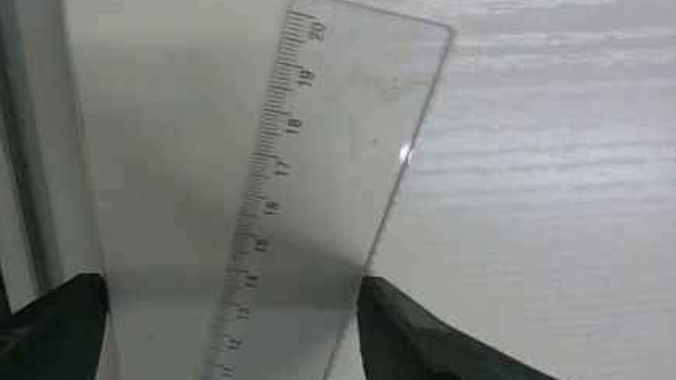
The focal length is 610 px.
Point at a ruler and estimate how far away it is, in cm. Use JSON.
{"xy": [359, 69], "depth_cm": 12.5}
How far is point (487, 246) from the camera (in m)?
0.147
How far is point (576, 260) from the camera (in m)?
0.150
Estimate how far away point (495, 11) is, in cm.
12.0
